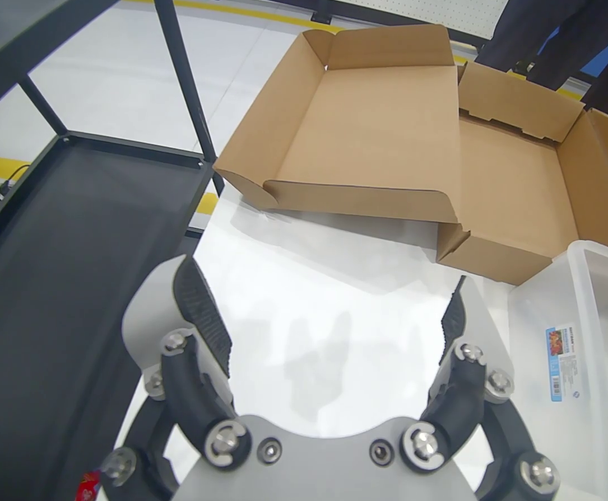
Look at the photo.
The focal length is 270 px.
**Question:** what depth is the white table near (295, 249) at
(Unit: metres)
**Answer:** It's about 0.302 metres away.

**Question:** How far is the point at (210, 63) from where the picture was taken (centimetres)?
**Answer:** The camera is 144.8 centimetres from the point at (210, 63).

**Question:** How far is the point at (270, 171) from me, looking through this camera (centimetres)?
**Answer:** 33.1 centimetres.

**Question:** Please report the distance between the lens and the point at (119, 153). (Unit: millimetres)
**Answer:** Around 560 millimetres.

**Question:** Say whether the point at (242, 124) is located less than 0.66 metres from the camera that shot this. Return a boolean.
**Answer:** true

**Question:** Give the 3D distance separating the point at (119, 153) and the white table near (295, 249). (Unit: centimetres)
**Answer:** 49.5 centimetres or so.

